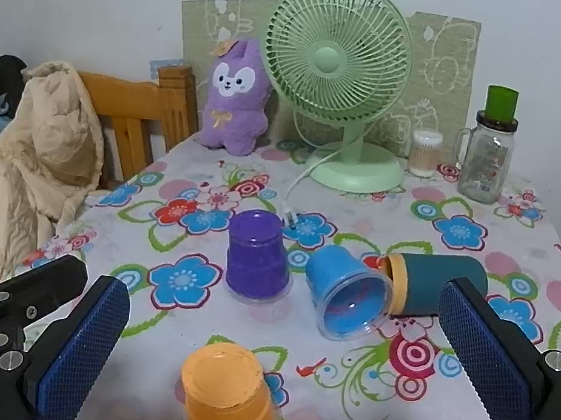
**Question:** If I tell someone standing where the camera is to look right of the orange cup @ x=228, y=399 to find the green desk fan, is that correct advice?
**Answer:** yes

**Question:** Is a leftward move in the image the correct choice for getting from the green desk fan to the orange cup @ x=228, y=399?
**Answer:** yes

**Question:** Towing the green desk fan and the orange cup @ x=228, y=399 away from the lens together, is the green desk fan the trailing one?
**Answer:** no

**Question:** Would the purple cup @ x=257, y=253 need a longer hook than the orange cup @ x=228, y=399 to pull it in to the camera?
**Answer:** yes

